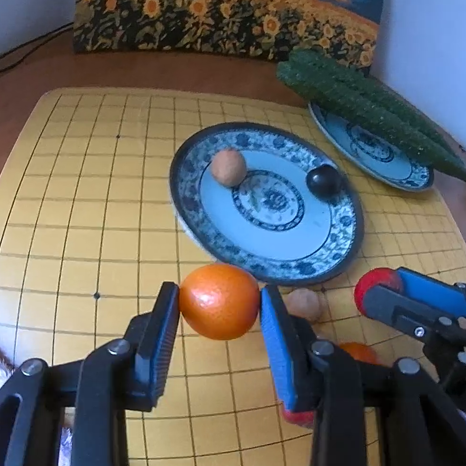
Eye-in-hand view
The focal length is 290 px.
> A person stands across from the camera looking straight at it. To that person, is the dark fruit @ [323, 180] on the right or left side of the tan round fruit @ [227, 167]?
left
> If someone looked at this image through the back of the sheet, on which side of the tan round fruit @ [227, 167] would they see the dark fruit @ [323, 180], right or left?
left
